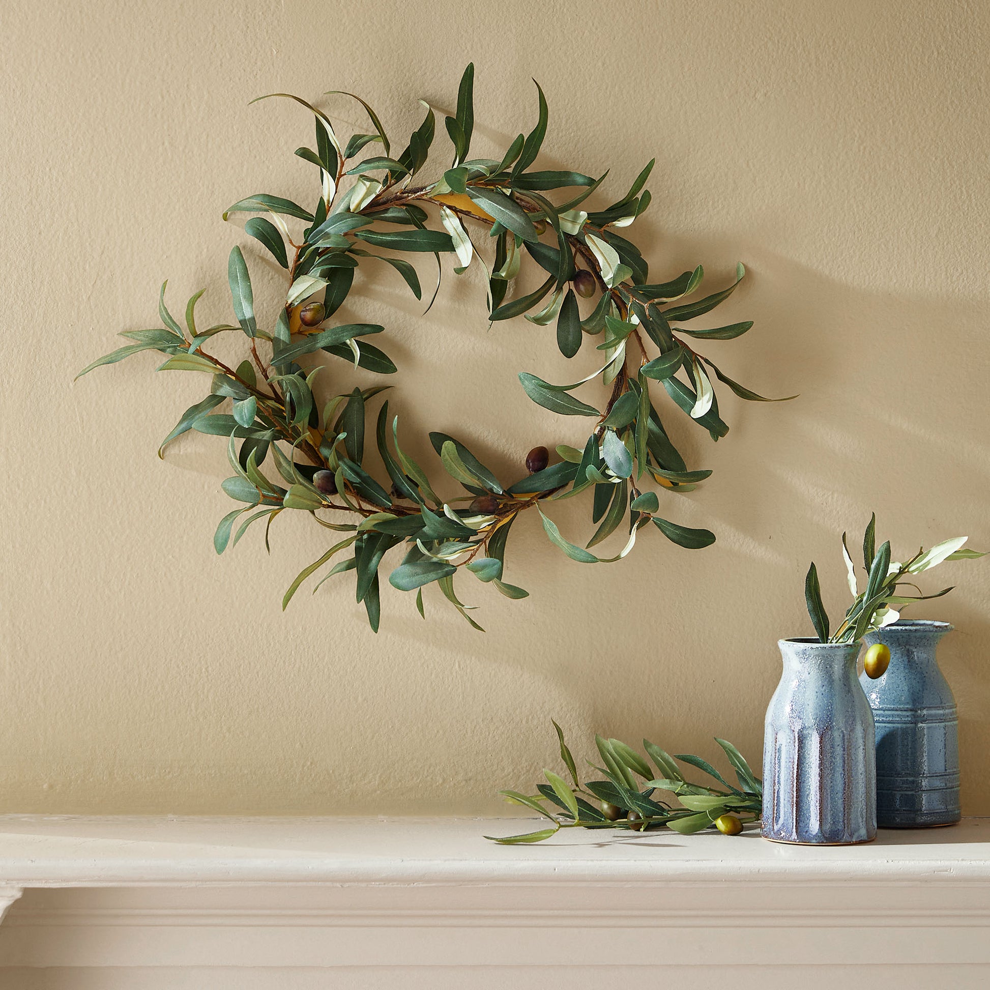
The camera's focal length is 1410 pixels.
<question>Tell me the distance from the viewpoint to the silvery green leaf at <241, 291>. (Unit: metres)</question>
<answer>1.074 metres</answer>
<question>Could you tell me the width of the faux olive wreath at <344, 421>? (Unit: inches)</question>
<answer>20.0 inches</answer>
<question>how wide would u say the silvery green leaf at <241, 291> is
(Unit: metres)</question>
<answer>0.015 metres</answer>
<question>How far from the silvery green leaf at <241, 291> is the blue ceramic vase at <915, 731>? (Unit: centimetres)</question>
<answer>60.1 centimetres</answer>
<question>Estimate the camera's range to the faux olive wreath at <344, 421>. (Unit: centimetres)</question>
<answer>109.3 centimetres</answer>
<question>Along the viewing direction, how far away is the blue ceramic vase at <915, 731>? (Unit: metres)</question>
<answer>1.039 metres</answer>
